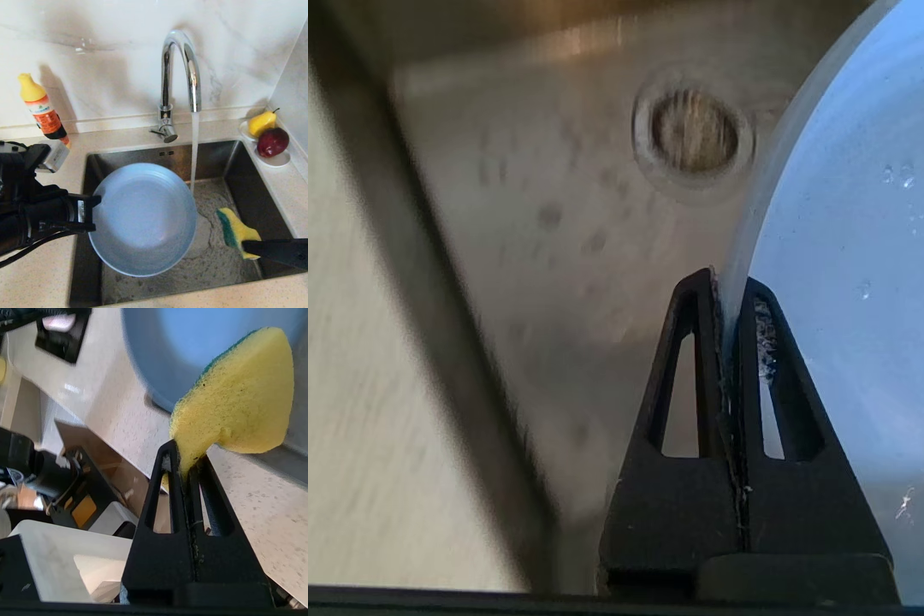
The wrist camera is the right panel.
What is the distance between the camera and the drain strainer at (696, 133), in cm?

About 51.6 centimetres.

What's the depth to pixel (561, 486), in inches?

About 17.9 inches.

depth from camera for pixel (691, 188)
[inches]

About 20.1 inches.

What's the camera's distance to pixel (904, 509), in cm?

About 17.7 centimetres.

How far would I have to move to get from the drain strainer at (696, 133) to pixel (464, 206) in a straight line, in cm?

About 21.7 centimetres.

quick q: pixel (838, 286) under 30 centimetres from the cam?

Yes.

